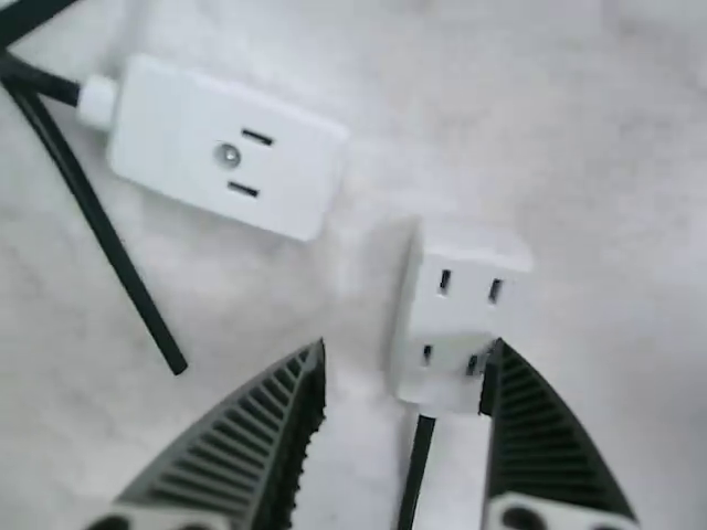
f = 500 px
The distance of the white socket block at (458,304) from point (145,338) is about 94 millimetres.
In this image, the depth of point (132,162) is roughly 108 millimetres.
Relative to the camera, the white socket block at (458,304) sits at a depth of 126 millimetres.
Between the flat white outlet at (227,160) and point (145,338), the one closer to the camera is the flat white outlet at (227,160).
From the viewpoint of this photo, point (675,282) is 141 millimetres away.
